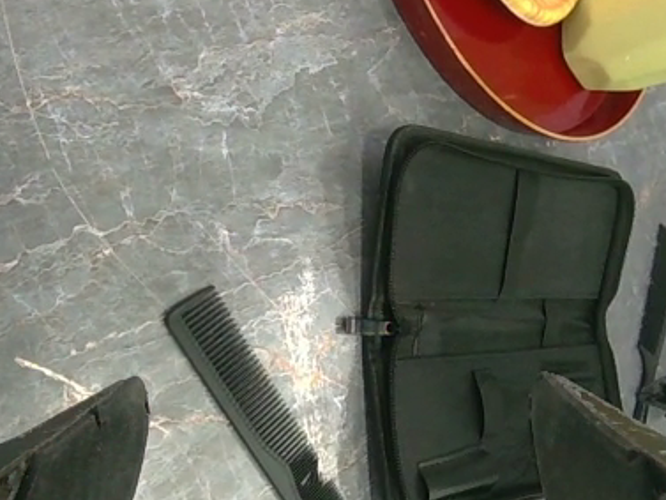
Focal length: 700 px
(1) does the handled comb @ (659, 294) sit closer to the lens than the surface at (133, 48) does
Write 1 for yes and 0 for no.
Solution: 0
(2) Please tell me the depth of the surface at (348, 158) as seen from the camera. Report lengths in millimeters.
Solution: 366 millimeters
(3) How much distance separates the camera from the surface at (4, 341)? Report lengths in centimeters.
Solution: 25.3 centimeters
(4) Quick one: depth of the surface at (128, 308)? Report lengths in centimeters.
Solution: 28.3 centimeters
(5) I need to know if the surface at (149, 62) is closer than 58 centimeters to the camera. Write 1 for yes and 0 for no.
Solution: 1
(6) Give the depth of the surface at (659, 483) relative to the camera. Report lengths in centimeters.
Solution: 8.6 centimeters
